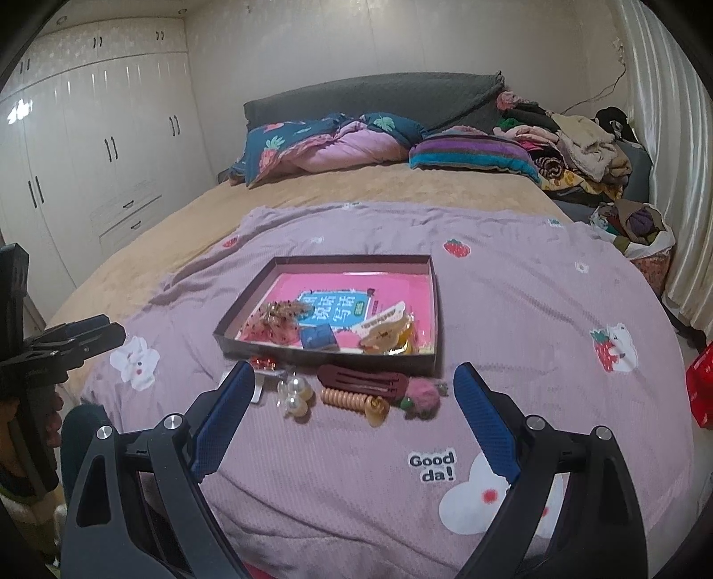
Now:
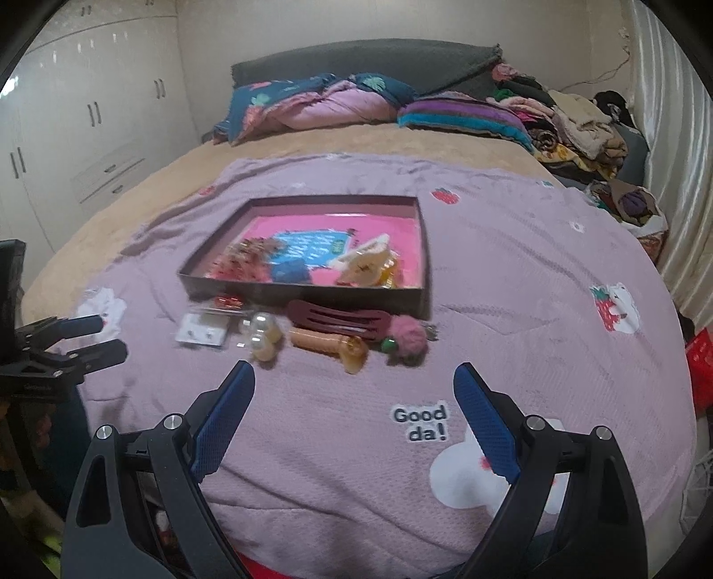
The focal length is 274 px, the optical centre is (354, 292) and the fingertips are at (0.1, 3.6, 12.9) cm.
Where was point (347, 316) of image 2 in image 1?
[370, 377]
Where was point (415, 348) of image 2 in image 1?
[428, 405]
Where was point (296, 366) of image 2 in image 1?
[326, 421]
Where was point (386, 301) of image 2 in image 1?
[403, 362]
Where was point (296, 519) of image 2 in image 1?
[328, 545]
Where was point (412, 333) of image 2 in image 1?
[425, 394]
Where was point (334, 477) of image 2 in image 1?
[361, 511]
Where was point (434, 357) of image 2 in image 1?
[445, 410]
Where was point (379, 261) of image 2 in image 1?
[397, 327]
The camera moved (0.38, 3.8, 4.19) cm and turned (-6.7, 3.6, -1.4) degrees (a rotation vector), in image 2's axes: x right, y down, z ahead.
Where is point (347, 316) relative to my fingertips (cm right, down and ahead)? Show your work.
Same point in image 1: (370, 377)
Lens distortion: too large to triangulate
Estimated depth ≈ 27.0 cm
Right of the camera = (x − centre x) × depth / focal length = (347 − 354) × 27.0 / 274 = -0.7 cm
Down from the camera = (y − centre y) × depth / focal length = (316 − 292) × 27.0 / 274 = 2.4 cm
From the fingertips = (right, down, depth) − fingertips = (-0.7, 2.4, 27.0) − (0.1, 3.6, 12.9) = (-0.8, -1.2, 14.1) cm
Between the fingers? no
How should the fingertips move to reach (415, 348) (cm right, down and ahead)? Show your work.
Same point in image 1: (428, 405)
Lens distortion: too large to triangulate
Estimated depth ≈ 23.2 cm
Right of the camera = (x − centre x) × depth / focal length = (415 − 354) × 23.2 / 274 = 5.2 cm
Down from the camera = (y − centre y) × depth / focal length = (348 − 292) × 23.2 / 274 = 4.7 cm
From the fingertips = (right, down, depth) − fingertips = (5.2, 4.7, 23.2) − (0.1, 3.6, 12.9) = (5.1, 1.1, 10.3) cm
Between the fingers? no
